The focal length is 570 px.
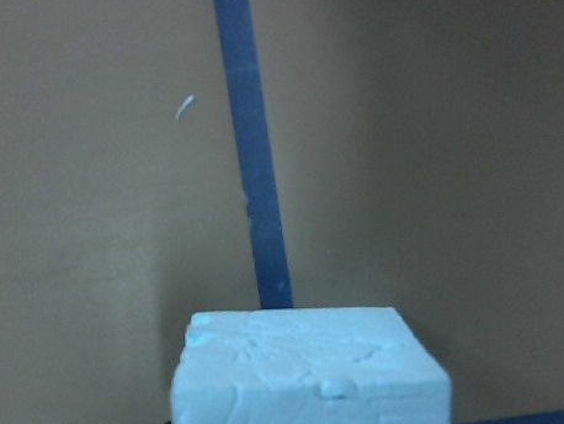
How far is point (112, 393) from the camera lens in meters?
0.175

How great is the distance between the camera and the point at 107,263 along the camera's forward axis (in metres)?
0.171

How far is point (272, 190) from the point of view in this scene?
0.170 metres

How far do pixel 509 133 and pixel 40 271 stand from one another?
0.146 metres

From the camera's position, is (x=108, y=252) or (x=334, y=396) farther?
(x=108, y=252)

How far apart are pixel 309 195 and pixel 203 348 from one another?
0.059 meters

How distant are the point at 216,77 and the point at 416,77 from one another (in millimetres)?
58

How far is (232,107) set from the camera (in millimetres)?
168

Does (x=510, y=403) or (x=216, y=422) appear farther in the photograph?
(x=510, y=403)

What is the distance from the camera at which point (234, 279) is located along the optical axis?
0.566 feet

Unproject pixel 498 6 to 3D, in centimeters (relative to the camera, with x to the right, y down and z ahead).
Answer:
(6.1, -5.8, 16.8)

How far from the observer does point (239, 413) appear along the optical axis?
117 mm

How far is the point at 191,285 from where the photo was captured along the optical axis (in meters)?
0.172

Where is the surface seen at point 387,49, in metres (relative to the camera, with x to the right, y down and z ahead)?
(0.030, -0.046, 0.168)

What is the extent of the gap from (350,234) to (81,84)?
90 millimetres

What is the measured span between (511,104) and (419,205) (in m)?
0.039

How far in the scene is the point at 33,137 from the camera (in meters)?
0.166

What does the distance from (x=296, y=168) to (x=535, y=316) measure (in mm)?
86

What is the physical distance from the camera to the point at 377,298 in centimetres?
17.5

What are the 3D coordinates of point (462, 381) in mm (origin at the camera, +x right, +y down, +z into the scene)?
(56, 53, 178)
